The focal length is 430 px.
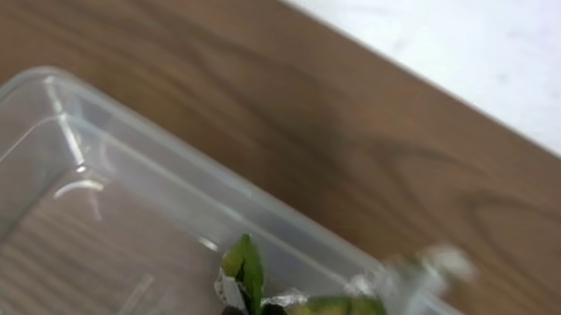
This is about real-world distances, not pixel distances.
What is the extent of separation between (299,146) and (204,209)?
10.8 cm

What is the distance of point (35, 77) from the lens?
0.21 metres

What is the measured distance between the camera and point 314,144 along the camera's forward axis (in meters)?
0.36

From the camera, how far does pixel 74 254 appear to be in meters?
0.27

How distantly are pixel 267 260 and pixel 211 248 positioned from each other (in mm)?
41

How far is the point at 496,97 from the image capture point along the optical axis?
40.0 cm

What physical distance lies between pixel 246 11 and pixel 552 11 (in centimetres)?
24.1

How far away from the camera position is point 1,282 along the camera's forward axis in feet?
0.82

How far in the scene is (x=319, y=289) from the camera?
11.53 inches

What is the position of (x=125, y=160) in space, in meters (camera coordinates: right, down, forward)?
(-0.097, 0.002, 0.261)

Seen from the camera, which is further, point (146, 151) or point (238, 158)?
point (238, 158)

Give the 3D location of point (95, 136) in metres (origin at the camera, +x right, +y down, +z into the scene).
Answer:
(-0.110, -0.012, 0.250)

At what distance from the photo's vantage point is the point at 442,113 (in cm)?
40.5

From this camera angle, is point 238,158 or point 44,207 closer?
point 44,207

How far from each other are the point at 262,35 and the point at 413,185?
186 mm

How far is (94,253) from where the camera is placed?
273 mm

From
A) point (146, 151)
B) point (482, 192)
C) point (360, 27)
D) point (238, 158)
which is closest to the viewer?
point (146, 151)

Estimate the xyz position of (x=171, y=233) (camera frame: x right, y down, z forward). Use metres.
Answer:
(-0.076, 0.053, 0.292)

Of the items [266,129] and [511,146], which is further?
[511,146]

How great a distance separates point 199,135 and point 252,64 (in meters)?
0.08

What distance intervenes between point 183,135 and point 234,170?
49mm

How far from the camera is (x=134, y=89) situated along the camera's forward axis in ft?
1.10

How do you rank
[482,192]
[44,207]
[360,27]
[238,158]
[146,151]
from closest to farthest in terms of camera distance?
1. [146,151]
2. [44,207]
3. [238,158]
4. [482,192]
5. [360,27]
